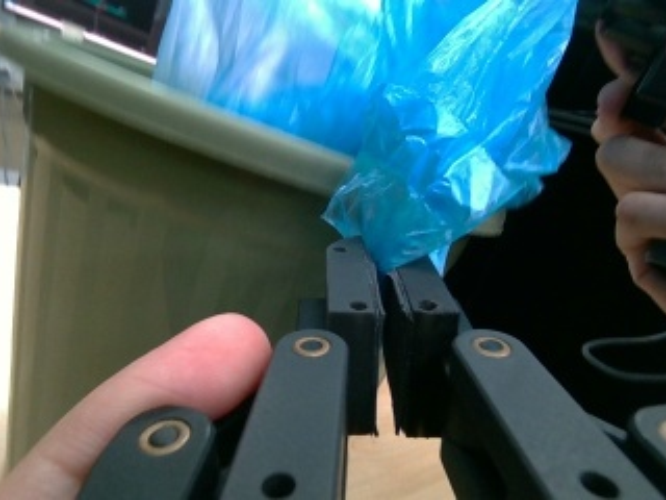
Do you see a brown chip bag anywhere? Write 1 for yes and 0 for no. 0
What distance separates the point at (471, 390) from the camera? A rough figure will do. About 66 mm.
Point to the bin wall. If something is missing from the image, reply "absent". (152, 259)
In this image, which is closer: the point at (562, 88) or the blue bag seen at (444, 134)? If something is missing from the image, reply "absent". The blue bag seen at (444, 134).
For this image, determine the depth of the point at (150, 148). A rough figure will do. About 121 mm.
